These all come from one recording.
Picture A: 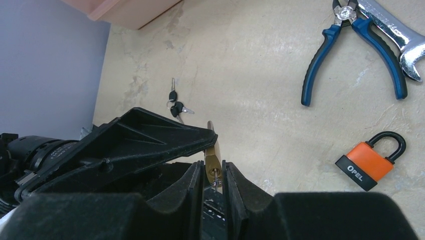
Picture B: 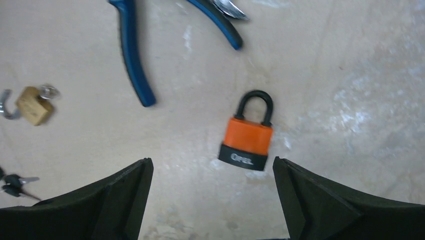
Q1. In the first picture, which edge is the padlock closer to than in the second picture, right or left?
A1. right

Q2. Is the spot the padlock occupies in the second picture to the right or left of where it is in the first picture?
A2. left

